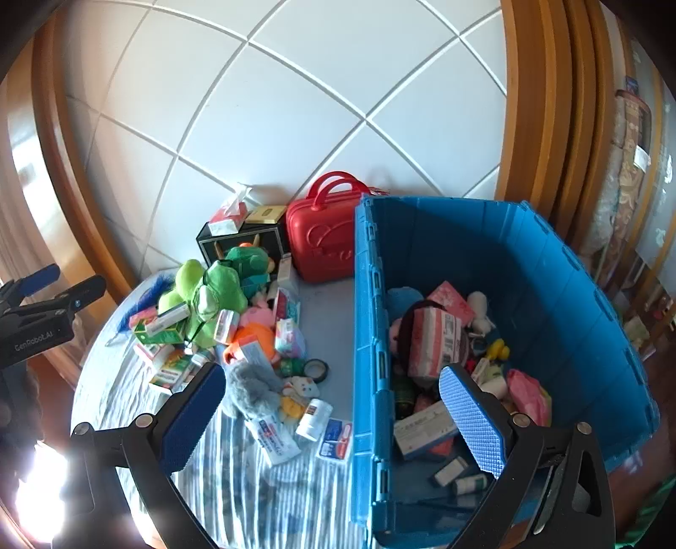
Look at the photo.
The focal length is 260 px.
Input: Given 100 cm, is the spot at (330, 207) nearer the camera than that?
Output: Yes.
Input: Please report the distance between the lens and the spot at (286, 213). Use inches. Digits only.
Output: 27.4
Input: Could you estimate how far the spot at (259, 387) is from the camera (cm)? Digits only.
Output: 45.8
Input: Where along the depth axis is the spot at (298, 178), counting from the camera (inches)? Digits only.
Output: 29.5
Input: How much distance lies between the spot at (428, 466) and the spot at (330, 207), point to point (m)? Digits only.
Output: 0.627
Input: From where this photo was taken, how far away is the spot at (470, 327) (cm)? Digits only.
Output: 57.8
